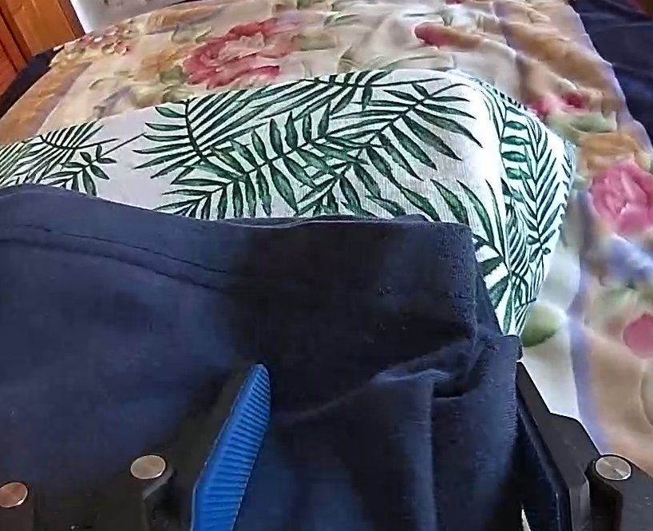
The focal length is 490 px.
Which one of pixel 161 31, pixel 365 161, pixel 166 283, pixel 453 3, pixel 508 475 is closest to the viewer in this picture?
pixel 508 475

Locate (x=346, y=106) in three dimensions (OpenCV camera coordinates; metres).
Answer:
(0.010, -0.082, 0.249)

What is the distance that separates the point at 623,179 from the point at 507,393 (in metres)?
0.53

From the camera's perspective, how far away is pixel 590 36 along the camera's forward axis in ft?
2.30

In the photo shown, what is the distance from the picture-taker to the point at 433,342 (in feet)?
0.39

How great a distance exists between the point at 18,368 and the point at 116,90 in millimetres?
967

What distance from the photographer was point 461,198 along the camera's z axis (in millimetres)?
194

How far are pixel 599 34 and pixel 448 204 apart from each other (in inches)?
29.89

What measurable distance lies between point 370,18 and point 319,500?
3.111ft

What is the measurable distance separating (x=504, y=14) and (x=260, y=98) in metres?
0.73

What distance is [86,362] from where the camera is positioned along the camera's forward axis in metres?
0.14

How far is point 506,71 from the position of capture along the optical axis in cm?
67.3

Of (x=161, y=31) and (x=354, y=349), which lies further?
(x=161, y=31)

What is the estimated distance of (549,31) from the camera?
728 mm

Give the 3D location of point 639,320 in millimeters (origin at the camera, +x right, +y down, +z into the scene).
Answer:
(295, 55, 404)

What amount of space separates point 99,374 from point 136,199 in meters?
0.13

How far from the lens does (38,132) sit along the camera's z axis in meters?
0.87

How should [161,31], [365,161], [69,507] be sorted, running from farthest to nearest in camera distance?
1. [161,31]
2. [365,161]
3. [69,507]

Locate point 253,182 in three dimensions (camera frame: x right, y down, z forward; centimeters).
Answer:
(-3.5, -3.9, 23.1)

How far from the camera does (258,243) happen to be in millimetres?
153

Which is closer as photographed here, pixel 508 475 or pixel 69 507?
pixel 69 507

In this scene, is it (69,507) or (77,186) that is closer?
(69,507)

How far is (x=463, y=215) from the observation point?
18.9 cm
